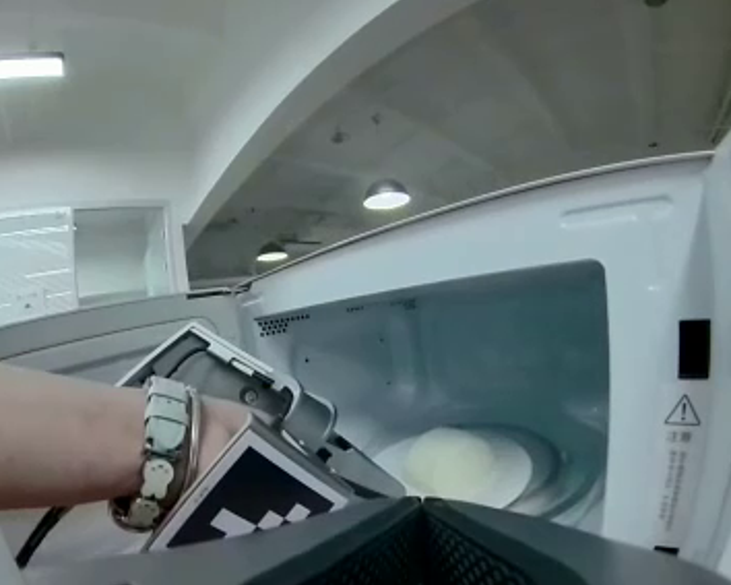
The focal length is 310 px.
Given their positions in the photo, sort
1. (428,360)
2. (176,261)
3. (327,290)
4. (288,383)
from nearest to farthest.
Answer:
(288,383) → (327,290) → (428,360) → (176,261)

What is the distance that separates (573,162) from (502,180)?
1444 millimetres

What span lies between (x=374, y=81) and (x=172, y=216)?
2.513 m

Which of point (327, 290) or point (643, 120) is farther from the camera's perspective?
point (643, 120)

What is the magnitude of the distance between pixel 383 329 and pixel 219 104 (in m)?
2.924

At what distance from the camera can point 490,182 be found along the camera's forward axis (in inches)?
239.79

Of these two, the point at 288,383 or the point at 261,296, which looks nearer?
the point at 288,383

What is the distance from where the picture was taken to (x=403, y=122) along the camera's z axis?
402.8cm

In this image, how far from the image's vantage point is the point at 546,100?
365.4cm

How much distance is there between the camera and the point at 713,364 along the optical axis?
0.211 ft

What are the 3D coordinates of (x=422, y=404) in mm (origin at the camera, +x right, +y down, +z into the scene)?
(83, 168, 442)

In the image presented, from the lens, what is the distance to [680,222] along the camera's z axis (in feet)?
0.246

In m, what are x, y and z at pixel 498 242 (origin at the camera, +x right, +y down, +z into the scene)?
(0.056, -0.023, 0.126)

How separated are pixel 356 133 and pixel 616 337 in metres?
4.601

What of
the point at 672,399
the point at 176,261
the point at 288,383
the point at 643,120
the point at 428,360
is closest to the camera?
the point at 672,399

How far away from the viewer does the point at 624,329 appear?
9.0cm

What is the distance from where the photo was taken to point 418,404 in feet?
1.446

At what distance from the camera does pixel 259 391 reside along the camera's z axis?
177 mm

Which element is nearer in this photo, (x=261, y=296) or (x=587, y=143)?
(x=261, y=296)

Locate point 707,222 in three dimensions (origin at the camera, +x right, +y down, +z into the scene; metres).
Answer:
(0.112, -0.031, 0.068)

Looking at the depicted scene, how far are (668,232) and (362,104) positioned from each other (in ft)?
13.717

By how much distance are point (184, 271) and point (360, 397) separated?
3.242 m

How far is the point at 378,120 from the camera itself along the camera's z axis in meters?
3.946
